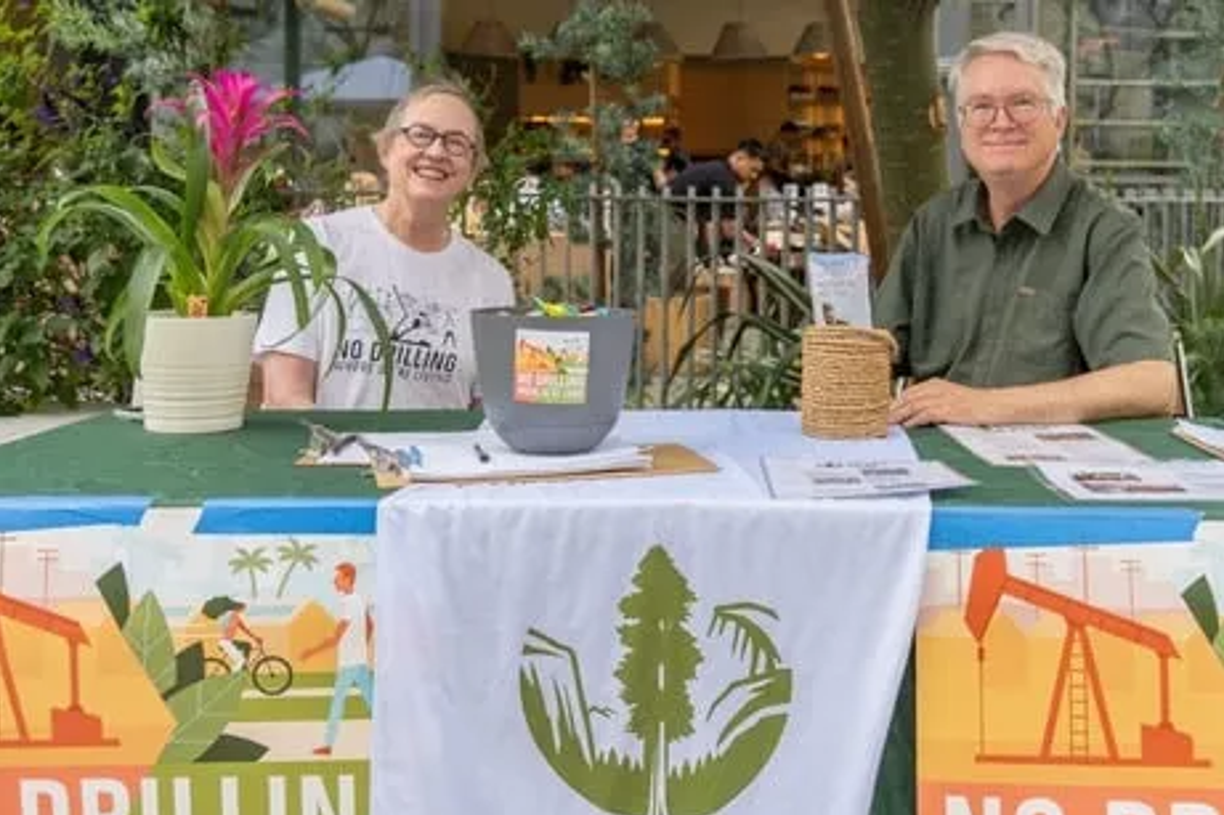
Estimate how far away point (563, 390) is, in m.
2.45
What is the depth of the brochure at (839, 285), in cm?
272.7
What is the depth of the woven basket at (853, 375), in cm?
272.3
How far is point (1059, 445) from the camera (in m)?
2.66
